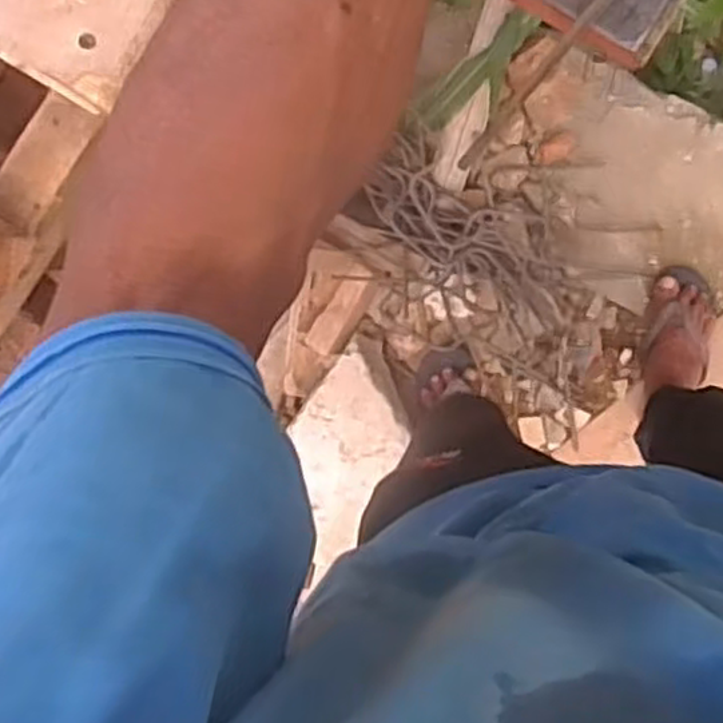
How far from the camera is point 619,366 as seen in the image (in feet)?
4.584

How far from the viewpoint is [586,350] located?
4.640 feet

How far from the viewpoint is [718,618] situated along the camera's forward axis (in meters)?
0.309

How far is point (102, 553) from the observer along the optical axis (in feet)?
0.728

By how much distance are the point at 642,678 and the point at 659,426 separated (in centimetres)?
87.1

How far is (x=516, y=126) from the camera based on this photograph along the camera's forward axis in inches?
52.30

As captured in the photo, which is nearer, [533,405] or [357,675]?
[357,675]

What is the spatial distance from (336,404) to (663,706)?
1156 millimetres

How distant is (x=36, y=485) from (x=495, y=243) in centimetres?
110.8

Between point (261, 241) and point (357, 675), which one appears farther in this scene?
point (261, 241)

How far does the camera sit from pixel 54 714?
0.202 meters

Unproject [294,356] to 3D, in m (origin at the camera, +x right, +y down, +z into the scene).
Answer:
(-0.097, -0.016, 1.467)

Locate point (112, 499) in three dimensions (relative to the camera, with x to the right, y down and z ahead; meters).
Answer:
(-0.056, 0.030, 0.232)

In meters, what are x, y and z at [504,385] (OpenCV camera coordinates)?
(0.230, 0.034, 1.446)

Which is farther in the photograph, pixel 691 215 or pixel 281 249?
pixel 691 215

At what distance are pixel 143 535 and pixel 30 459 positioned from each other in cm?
3.7

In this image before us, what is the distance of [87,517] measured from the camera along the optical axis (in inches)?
8.98

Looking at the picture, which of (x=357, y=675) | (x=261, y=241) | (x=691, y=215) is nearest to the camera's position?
(x=357, y=675)

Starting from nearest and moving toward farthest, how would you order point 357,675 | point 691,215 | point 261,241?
1. point 357,675
2. point 261,241
3. point 691,215

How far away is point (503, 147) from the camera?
1.339 m

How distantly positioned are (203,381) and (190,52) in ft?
0.315

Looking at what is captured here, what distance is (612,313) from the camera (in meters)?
1.383

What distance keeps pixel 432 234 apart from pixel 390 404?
0.296 metres
